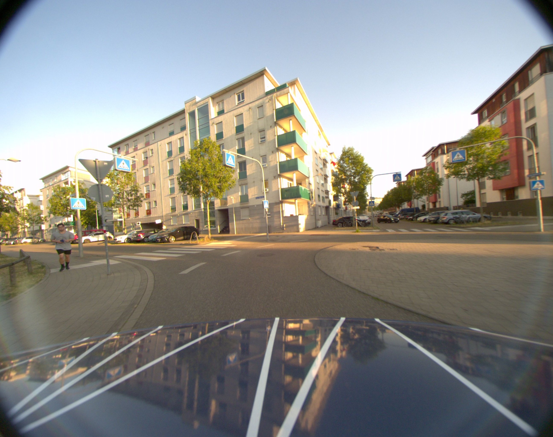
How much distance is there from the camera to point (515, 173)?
64.9 feet

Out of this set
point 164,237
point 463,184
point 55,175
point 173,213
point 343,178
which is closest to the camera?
point 164,237

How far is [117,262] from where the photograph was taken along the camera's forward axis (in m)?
9.27

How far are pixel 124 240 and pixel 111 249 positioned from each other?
654 cm

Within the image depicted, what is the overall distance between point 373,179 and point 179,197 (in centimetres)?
2614

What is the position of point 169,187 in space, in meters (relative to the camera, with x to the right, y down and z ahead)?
(-16.65, -5.09, 29.95)

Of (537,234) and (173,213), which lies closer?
(537,234)

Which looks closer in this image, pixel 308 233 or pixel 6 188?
pixel 6 188

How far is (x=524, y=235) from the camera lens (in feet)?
37.7

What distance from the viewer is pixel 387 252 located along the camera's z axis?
7891mm

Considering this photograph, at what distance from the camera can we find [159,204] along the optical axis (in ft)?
103

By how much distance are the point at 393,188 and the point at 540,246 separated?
206ft

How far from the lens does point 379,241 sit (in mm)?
11582

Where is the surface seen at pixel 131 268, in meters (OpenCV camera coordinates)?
(-5.89, 1.93, 7.82)

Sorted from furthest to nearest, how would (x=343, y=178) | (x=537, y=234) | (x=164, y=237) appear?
1. (x=343, y=178)
2. (x=164, y=237)
3. (x=537, y=234)

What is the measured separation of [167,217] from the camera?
99.9ft

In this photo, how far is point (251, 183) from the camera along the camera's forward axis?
2278 centimetres

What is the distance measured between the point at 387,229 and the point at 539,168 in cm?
1385

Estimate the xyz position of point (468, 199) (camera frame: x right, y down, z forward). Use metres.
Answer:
(30.69, -3.42, 31.19)

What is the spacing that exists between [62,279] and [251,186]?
17.8 meters

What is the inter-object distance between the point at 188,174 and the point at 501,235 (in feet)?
73.0

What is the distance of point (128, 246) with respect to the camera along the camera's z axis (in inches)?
733

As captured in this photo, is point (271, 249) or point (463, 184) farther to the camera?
point (463, 184)
